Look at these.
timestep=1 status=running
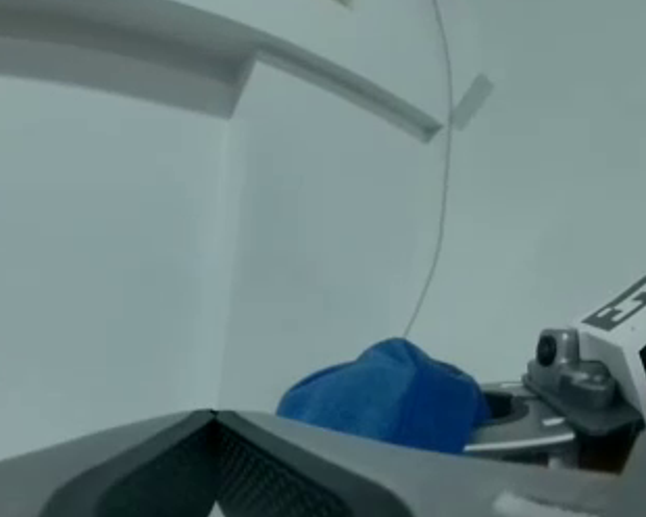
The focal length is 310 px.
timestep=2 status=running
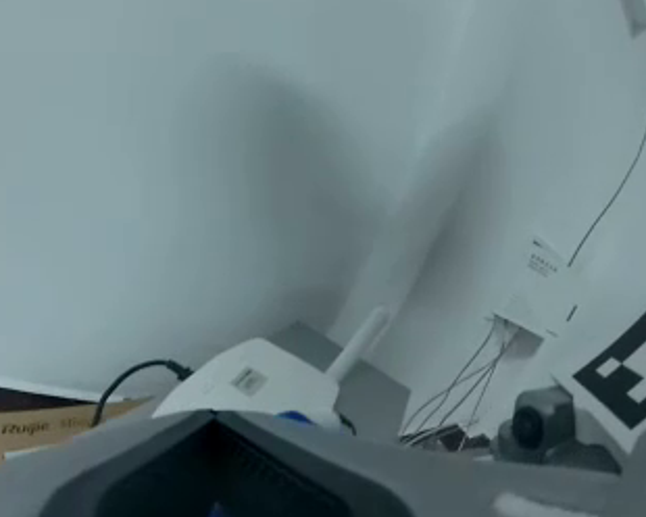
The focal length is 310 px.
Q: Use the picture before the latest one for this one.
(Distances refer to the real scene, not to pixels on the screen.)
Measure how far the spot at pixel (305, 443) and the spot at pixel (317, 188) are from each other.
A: Approx. 753 millimetres
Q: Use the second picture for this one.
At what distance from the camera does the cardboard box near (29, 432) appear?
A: Approx. 294 millimetres
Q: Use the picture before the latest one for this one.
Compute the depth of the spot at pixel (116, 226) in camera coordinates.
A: Approx. 577 millimetres
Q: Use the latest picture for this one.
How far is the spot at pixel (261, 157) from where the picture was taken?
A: Approx. 438 millimetres
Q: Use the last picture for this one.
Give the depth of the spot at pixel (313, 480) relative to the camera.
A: Approx. 63 millimetres
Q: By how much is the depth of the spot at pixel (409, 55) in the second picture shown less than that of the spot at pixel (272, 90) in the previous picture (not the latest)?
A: 204 millimetres
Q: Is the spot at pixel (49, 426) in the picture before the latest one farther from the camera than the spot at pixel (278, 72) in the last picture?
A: Yes
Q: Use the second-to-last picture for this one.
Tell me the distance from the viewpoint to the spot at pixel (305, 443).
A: Approx. 84 millimetres
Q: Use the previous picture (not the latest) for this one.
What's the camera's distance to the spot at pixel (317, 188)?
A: Approx. 802 millimetres
